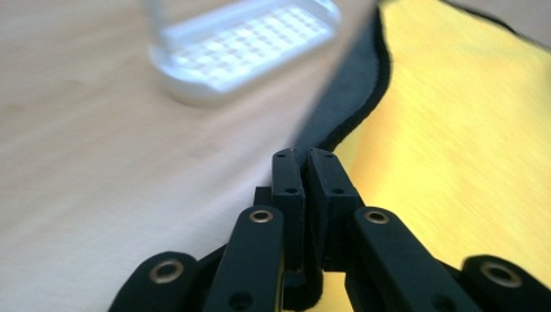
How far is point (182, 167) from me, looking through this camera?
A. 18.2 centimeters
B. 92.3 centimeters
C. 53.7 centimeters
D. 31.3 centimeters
A.
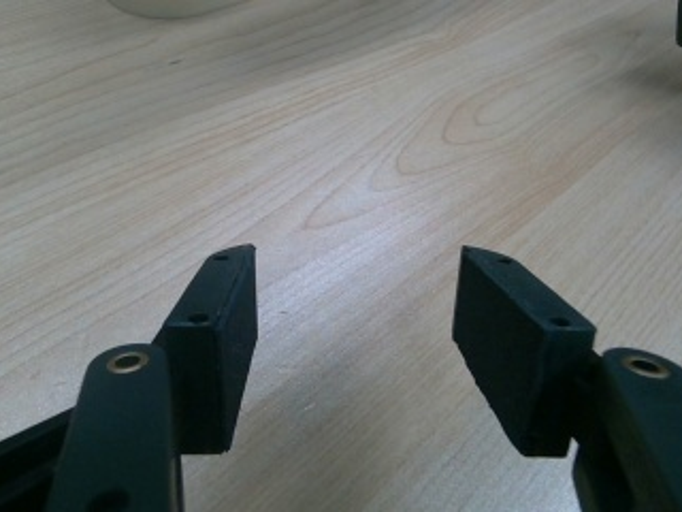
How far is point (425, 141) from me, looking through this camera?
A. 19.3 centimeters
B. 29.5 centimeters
A.
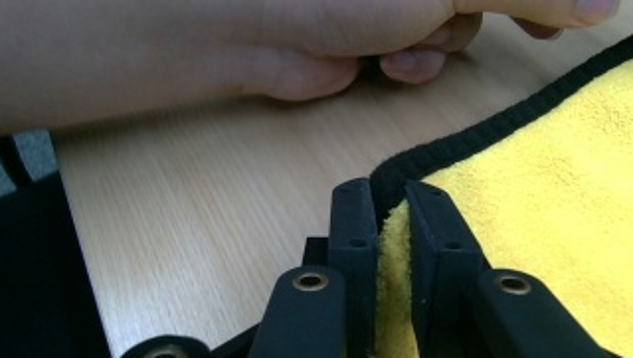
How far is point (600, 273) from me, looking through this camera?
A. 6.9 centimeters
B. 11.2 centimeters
B.
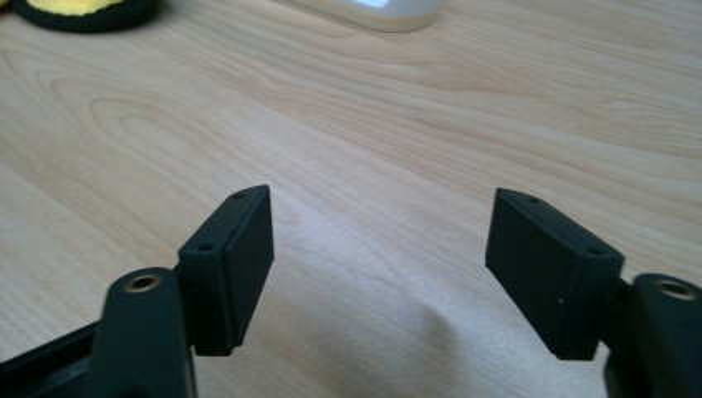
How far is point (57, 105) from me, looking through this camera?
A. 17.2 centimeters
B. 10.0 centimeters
A.
